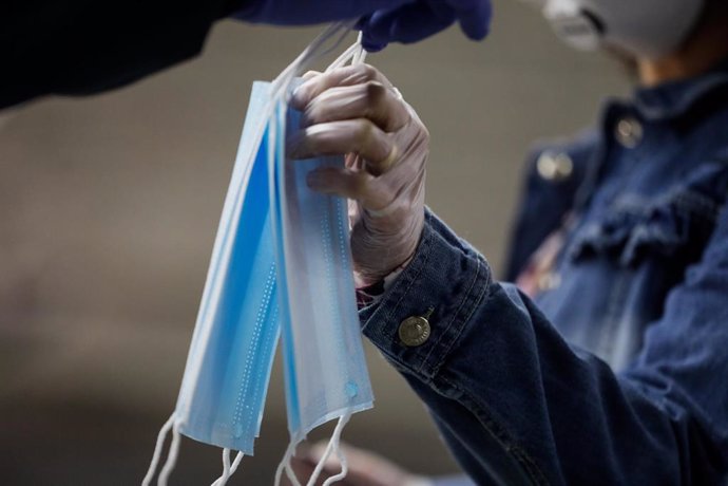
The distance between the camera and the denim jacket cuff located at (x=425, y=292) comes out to 74.6 centimeters.
